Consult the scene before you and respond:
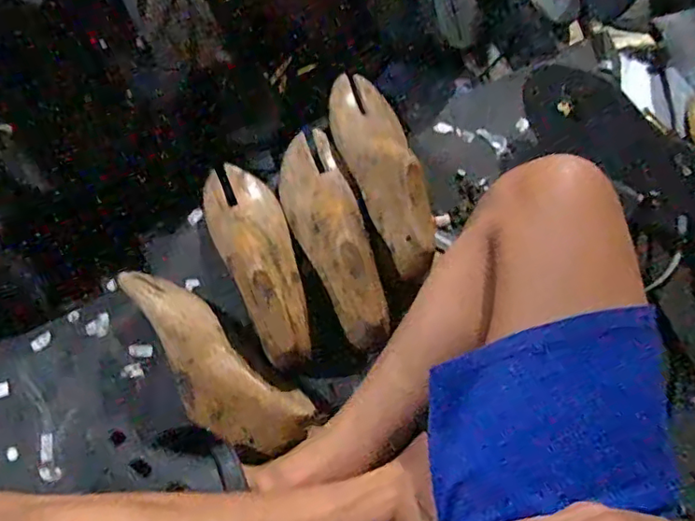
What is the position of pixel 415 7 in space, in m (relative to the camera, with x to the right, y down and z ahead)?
(0.077, -0.290, 0.643)

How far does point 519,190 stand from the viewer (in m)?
0.453

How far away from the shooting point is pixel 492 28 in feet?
2.181

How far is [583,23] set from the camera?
0.684 meters

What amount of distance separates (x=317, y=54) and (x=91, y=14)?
22.4 cm

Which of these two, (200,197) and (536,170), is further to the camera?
(200,197)

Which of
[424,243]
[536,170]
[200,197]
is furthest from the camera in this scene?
[200,197]

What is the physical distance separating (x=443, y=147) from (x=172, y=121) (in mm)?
303

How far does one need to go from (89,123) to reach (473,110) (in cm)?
41.9

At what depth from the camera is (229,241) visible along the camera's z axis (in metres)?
0.573

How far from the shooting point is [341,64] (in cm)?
62.3

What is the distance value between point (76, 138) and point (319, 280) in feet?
0.927

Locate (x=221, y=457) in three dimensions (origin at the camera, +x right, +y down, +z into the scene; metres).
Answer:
(-0.120, 0.187, 0.535)

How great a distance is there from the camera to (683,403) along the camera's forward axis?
0.573m

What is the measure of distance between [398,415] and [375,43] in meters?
0.408

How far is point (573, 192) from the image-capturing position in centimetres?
45.7

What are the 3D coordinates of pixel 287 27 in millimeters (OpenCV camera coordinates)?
(-64, -247, 595)

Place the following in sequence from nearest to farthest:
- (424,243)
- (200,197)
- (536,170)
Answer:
(536,170)
(424,243)
(200,197)

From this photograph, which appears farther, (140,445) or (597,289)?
(140,445)

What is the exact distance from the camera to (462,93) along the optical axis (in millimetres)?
663

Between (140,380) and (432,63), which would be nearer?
(140,380)

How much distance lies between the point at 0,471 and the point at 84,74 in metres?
0.399

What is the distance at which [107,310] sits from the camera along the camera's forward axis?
59.6cm
